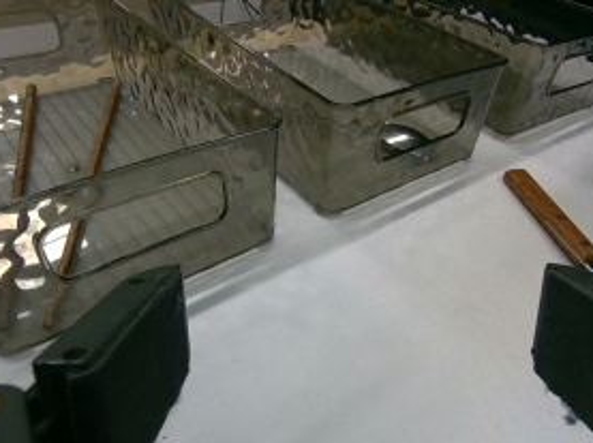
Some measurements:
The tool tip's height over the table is 10.3 centimetres.
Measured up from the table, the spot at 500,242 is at 0.0 centimetres.
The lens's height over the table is 18.4 centimetres.
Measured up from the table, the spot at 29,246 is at 5.6 centimetres.
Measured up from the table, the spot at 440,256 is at 0.0 centimetres.
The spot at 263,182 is 4.6 centimetres above the table.
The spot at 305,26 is 2.7 centimetres above the table.
